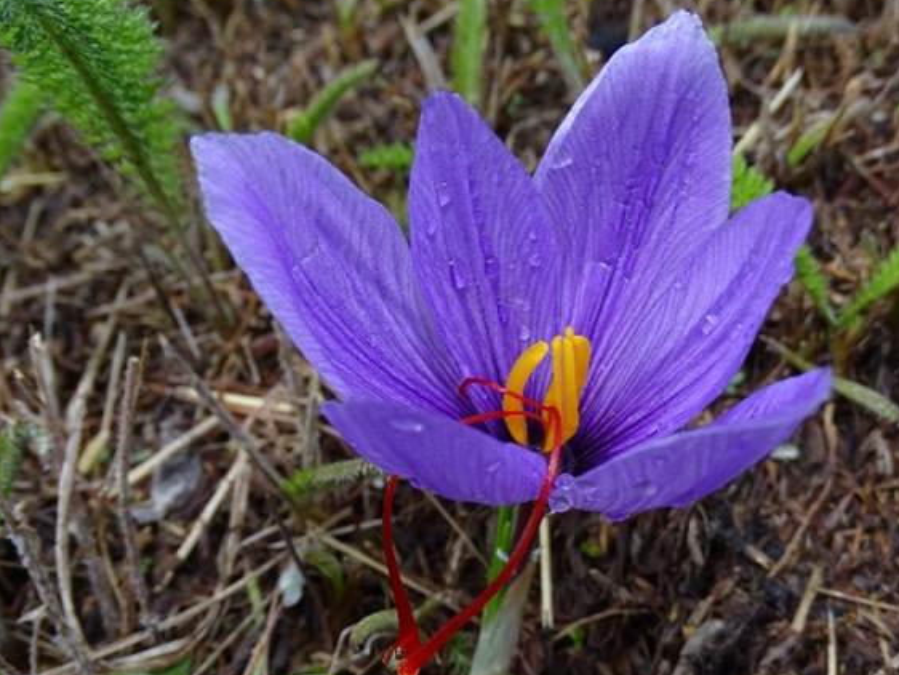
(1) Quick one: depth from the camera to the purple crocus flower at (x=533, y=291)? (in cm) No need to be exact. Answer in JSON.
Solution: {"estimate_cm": 19}
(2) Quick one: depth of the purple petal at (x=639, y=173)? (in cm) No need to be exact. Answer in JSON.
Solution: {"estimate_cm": 18}
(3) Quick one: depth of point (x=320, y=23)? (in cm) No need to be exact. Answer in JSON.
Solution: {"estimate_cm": 28}
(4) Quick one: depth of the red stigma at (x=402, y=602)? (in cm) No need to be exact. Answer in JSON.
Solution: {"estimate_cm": 16}
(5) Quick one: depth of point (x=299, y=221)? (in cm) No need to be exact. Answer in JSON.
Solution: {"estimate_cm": 17}
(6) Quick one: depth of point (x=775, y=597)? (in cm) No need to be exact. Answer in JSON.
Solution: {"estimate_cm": 21}
